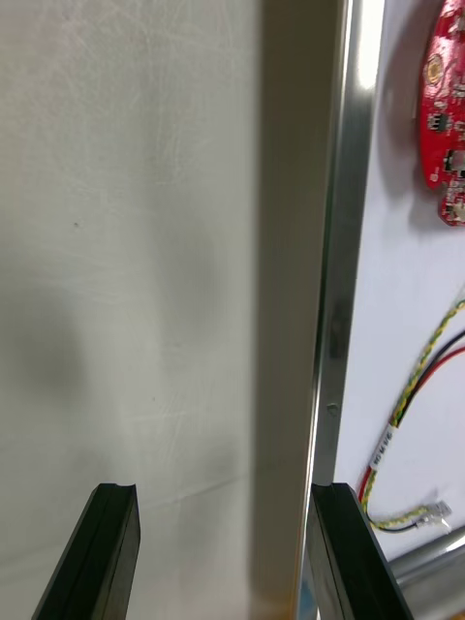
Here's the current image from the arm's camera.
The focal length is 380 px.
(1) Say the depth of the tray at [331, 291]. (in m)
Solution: Its depth is about 0.108 m.
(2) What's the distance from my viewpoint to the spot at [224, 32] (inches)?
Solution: Looks like 4.1 in.
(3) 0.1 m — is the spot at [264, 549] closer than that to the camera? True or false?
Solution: False
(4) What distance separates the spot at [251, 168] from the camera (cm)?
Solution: The depth is 12.1 cm.
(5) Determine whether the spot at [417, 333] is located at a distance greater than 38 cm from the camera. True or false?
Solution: False
